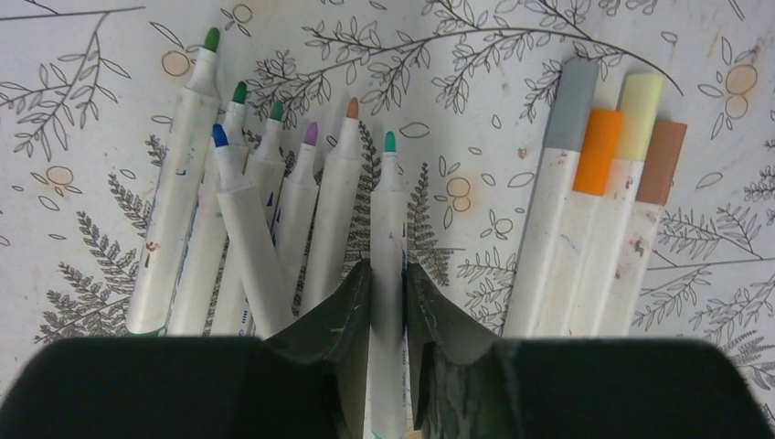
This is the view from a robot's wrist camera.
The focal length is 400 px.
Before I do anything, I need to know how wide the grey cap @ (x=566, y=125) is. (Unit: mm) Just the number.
12
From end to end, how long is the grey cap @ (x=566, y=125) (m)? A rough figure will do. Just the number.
0.03
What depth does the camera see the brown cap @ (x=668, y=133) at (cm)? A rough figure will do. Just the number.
14
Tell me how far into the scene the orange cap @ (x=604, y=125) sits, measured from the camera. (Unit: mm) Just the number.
141
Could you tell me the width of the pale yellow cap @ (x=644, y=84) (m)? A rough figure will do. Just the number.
0.01
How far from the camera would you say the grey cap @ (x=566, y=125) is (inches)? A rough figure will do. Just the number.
6
